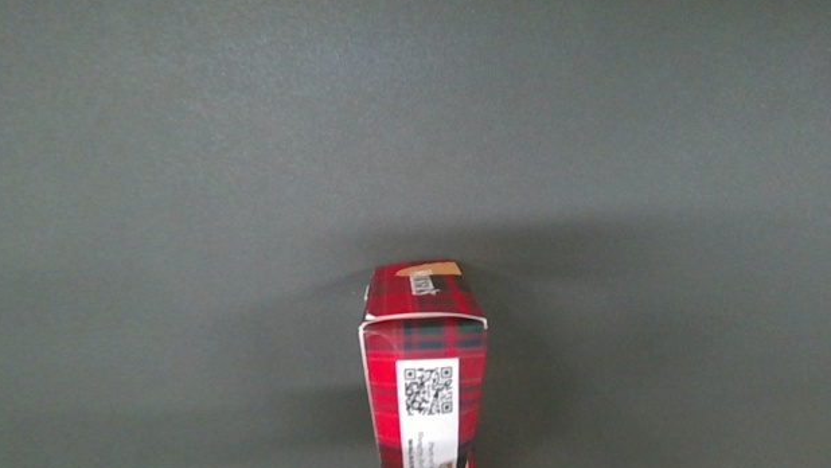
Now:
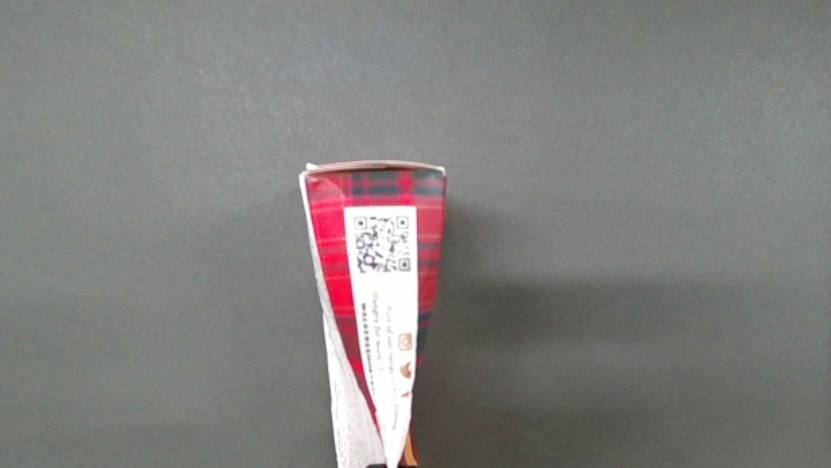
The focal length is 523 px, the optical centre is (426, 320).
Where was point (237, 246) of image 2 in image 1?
[291, 332]
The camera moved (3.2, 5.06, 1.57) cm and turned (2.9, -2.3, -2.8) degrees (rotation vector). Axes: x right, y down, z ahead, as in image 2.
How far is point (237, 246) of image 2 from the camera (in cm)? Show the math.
In image 1: (291, 332)
Lens distortion: small
Corrected for the turn = (291, 332) rotated by (-2.9, 2.3, 2.8) degrees = (312, 352)
Disparity in y = 352 − 246 = 106 px
Pixels from centre = 352 − 320 = 32 px
Depth = (focal length × move down − pixels from centre × move ahead) / disparity = (523 × 5.06 − 32 × 1.57) / 106 = (2646.38 − 50.24) / 106 = 2596.14 / 106 = 24.5 cm
